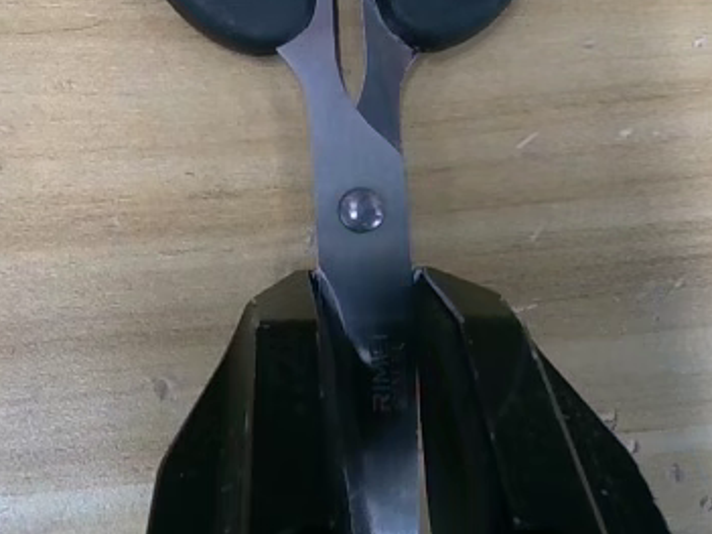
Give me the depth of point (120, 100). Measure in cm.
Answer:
10.8cm
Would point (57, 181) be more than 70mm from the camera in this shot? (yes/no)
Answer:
Yes
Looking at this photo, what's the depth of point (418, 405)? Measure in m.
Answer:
0.096m
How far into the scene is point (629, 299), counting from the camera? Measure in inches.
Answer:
4.7in
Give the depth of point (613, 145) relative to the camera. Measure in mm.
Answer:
119mm
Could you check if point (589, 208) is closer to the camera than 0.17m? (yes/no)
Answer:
Yes
